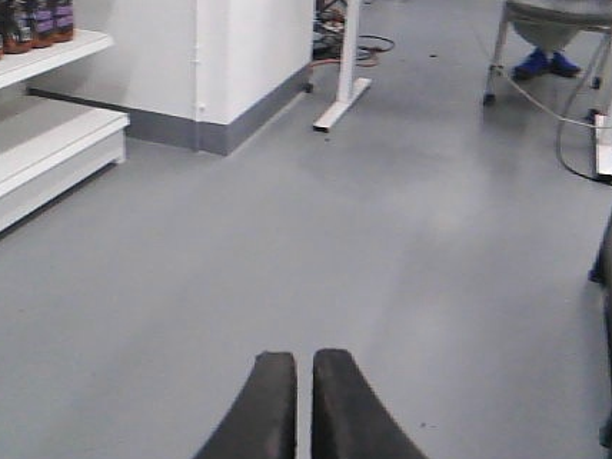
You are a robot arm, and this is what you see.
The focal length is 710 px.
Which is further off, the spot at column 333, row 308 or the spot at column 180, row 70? spot at column 180, row 70
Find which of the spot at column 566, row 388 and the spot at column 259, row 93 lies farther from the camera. spot at column 259, row 93
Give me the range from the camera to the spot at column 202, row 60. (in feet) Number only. 7.9
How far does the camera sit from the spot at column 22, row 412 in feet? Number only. 4.6
